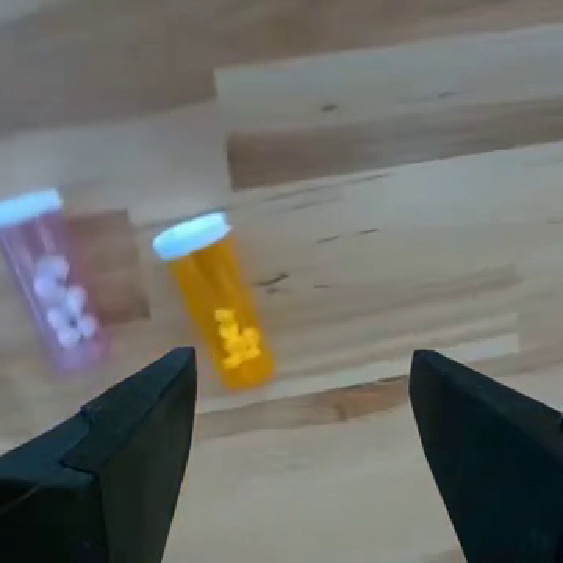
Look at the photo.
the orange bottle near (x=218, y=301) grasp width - 0.025 meters
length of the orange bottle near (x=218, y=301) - 0.072 meters
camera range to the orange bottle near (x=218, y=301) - 0.196 meters
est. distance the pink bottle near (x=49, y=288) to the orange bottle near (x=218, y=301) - 0.064 meters
